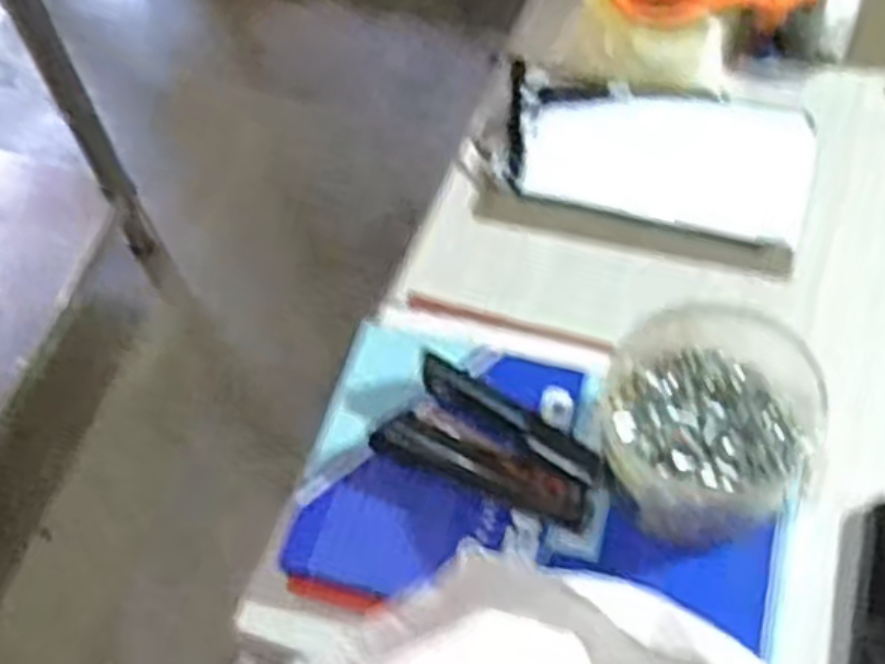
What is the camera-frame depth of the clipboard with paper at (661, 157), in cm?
77.1
